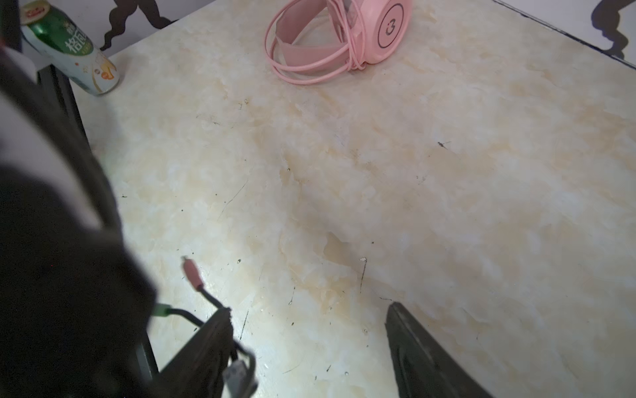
Which one is more in the foreground, the spot at (136, 139) or the spot at (412, 140)? -> The spot at (412, 140).
How far away does the spot at (415, 246) sit from the point where this was shot? -> 25.1 cm.
Is the spot at (361, 176) nearer than 50 cm to the camera or not? Reply YES or NO. -> YES.
What's the depth to the spot at (130, 245)? -> 28.6 cm.
